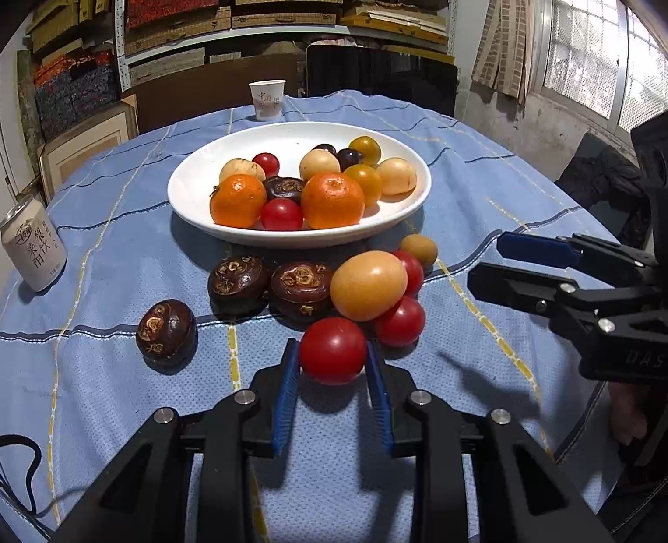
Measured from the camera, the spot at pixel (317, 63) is 102.5 cm away.
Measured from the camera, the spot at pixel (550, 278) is 8.6 cm away.
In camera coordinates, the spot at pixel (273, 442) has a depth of 6.2 cm.
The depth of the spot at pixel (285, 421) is 7.9 cm.
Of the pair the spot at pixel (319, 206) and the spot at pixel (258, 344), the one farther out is the spot at pixel (319, 206).
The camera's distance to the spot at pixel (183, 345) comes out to 12.8 cm.
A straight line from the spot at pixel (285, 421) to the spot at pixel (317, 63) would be 142.9 cm long.
